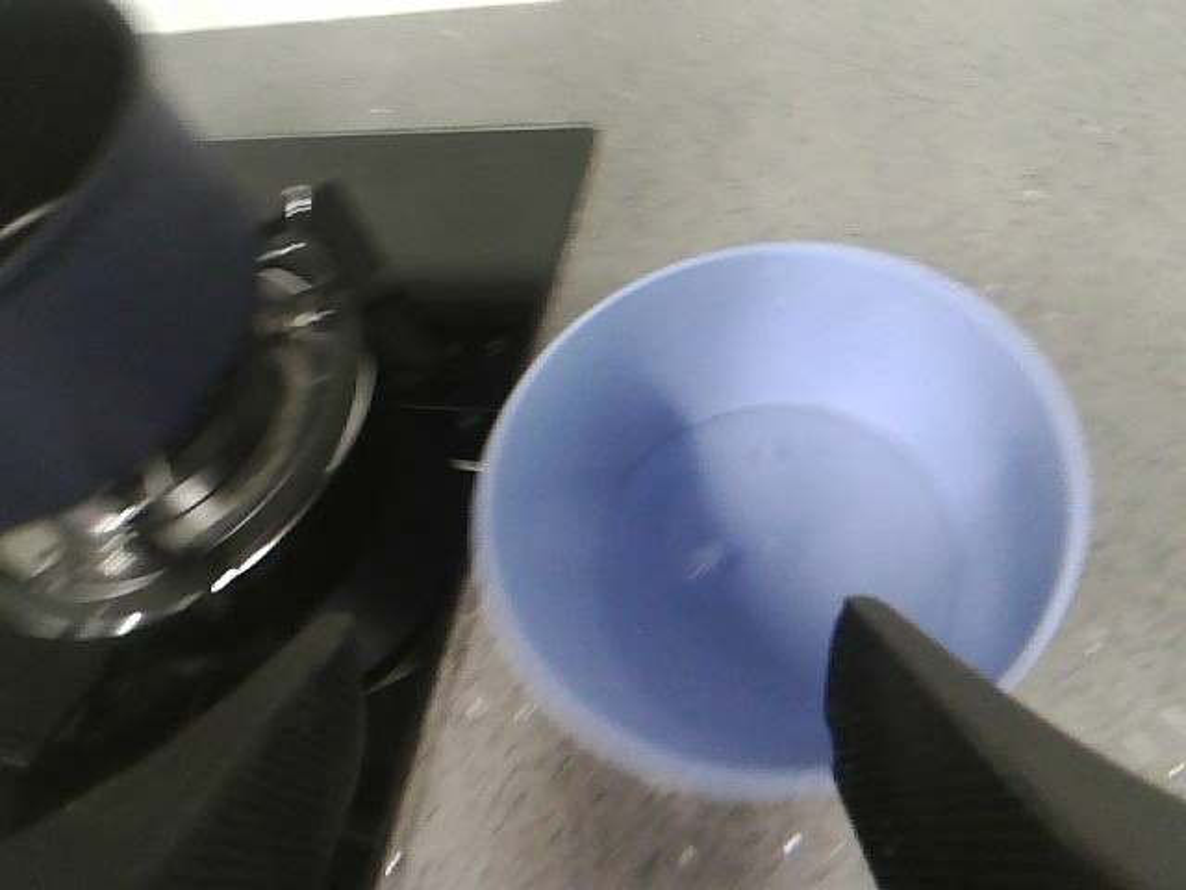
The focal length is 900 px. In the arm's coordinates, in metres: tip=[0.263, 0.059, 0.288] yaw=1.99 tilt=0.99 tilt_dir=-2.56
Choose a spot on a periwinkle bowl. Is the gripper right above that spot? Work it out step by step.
Periwinkle bowl: pixel (779, 503)
Where the gripper would land: (754, 875)
Error right in the image ≈ 0.023 m
Error up in the image ≈ 0.104 m
Image right, in the arm's axes = (cos(yaw), sin(yaw)) = (cos(1.99), sin(1.99)) = (-0.407, 0.913)
Image up, in the arm's axes = (-sin(yaw), cos(yaw)) = (-0.913, -0.407)
Move = error right × image right + error up × image up = 0.023 × (-0.407, 0.913) + 0.104 × (-0.913, -0.407) = (-0.104, -0.021) m
New position = tip + move = (0.263, 0.059) + (-0.104, -0.021) = (0.159, 0.038) m
Distance to move = √((-0.104)² + (-0.021)²) = 0.106 m
Lined up (within 0.02 m)? 0.106 ≥ 0.02, so no
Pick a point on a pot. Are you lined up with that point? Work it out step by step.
Pot: pixel (93, 299)
Where the gripper would land: (754, 875)
Error right in the image ≈ -0.146 m
Error up in the image ≈ 0.132 m
Image right, in the arm's axes = (cos(yaw), sin(yaw)) = (cos(1.99), sin(1.99)) = (-0.407, 0.913)
Image up, in the arm's axes = (-sin(yaw), cos(yaw)) = (-0.913, -0.407)
Move = error right × image right + error up × image up = -0.146 × (-0.407, 0.913) + 0.132 × (-0.913, -0.407) = (-0.061, -0.187) m
New position = tip + move = (0.263, 0.059) + (-0.061, -0.187) = (0.202, -0.128) m
Distance to move = √((-0.061)² + (-0.187)²) = 0.197 m
Lined up (within 0.02 m)? 0.197 ≥ 0.02, so no
